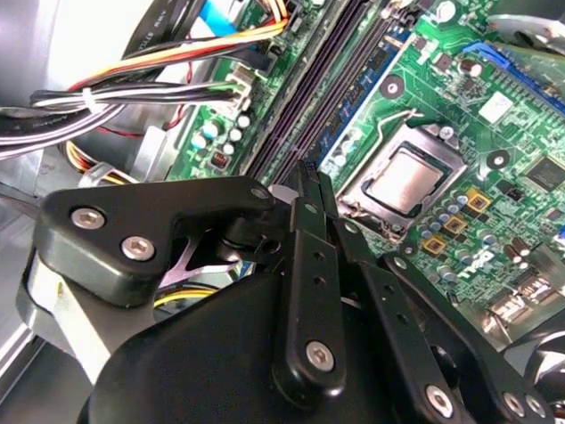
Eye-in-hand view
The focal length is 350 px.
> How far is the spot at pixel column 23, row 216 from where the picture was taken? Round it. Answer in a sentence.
In camera coordinates, the spot at pixel column 23, row 216 has a depth of 0.16 m.
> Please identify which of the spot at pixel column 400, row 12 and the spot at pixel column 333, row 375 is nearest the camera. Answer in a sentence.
Of the spot at pixel column 400, row 12 and the spot at pixel column 333, row 375, nearest the camera position is the spot at pixel column 333, row 375.
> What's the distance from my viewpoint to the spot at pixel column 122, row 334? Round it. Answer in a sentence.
In camera coordinates, the spot at pixel column 122, row 334 has a depth of 0.07 m.
